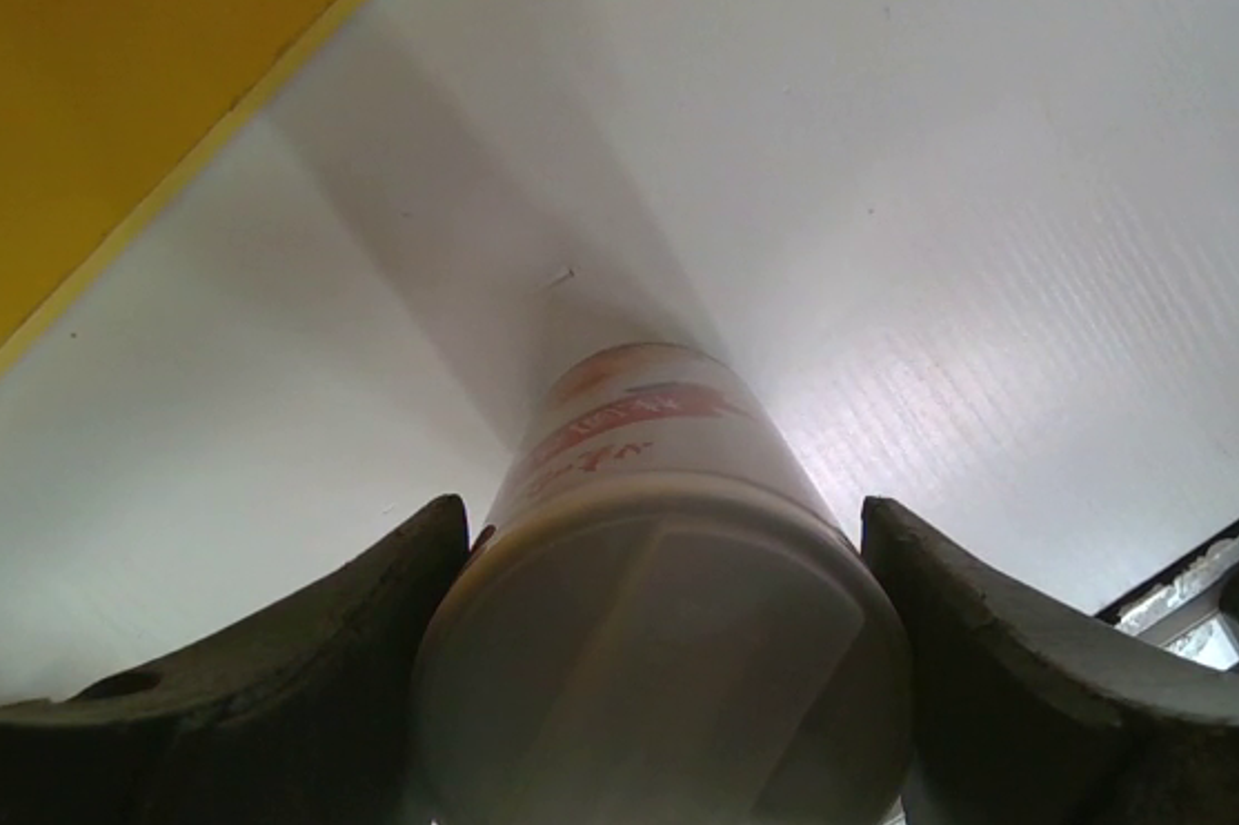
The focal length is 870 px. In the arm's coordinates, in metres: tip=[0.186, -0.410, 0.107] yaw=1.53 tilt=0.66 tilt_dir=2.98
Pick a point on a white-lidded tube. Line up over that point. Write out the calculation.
White-lidded tube: at (663, 668)
Going straight down, the gripper lands at: (670, 520)
Offset right in the image ≈ -0.005 m
Offset up in the image ≈ 0.001 m
Image right, in the arm's axes = (cos(yaw), sin(yaw)) = (cos(1.53), sin(1.53)) = (0.041, 0.999)
Image up, in the arm's axes = (-sin(yaw), cos(yaw)) = (-0.999, 0.041)
Move = offset right × image right + offset up × image up = -0.005 × (0.041, 0.999) + 0.001 × (-0.999, 0.041) = (-0.001, -0.005) m
New position = tip + move = (0.186, -0.410) + (-0.001, -0.005) = (0.185, -0.415) m
Length of the move = √((-0.001)² + (-0.005)²) = 0.005 m
Lined up before moving (within 0.02 m)? 0.005 < 0.02, so yes
